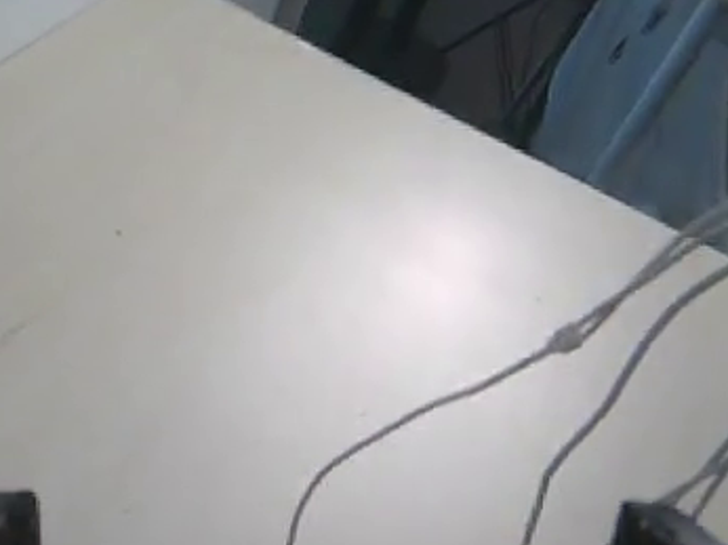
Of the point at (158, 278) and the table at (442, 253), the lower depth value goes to the point at (158, 278).
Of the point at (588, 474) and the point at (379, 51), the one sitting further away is the point at (379, 51).
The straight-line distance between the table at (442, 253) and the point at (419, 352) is 12.2 centimeters.
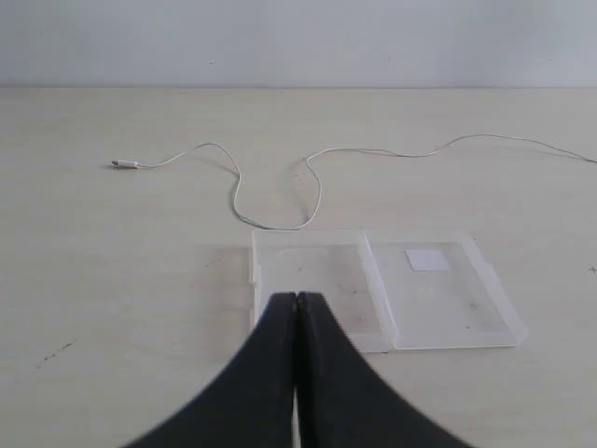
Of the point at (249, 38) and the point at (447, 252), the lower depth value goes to the point at (447, 252).
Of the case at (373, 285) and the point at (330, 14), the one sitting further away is the point at (330, 14).
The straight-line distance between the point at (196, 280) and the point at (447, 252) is 21.4 centimeters.
